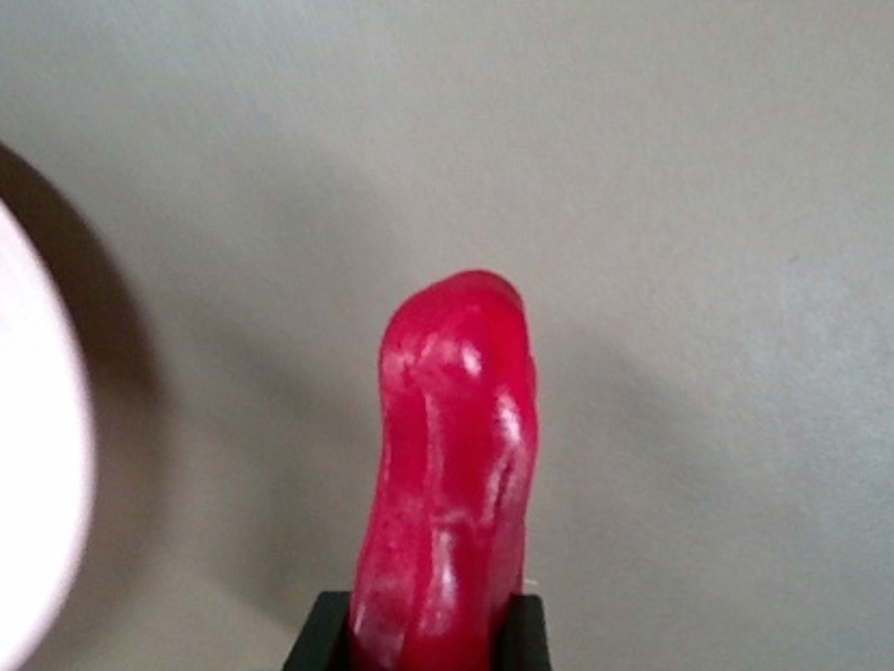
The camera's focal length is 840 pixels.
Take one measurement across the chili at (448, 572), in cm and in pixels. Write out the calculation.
True size ≈ 2.9 cm
Endpoints: (357, 563), (522, 580)
Size in the image = √((522 − 357)² + (580 − 563)²) = 166 px
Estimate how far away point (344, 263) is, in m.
0.230
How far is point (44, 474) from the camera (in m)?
0.230
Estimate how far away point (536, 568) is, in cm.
24.6
